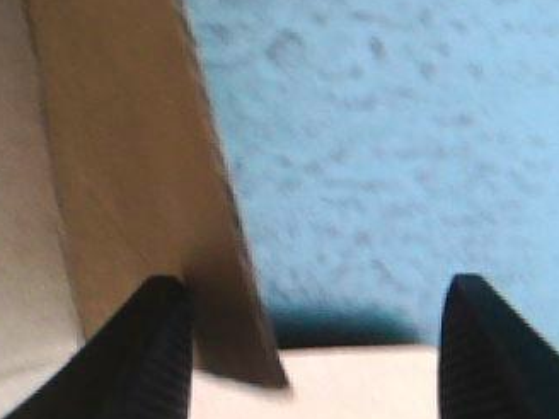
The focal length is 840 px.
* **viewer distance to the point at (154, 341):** 0.100 meters
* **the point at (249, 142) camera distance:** 0.210 meters
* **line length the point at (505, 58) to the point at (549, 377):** 0.155 meters
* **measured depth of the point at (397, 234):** 0.234 meters
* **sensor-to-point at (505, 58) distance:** 0.231 meters
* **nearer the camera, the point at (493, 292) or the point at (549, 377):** the point at (549, 377)
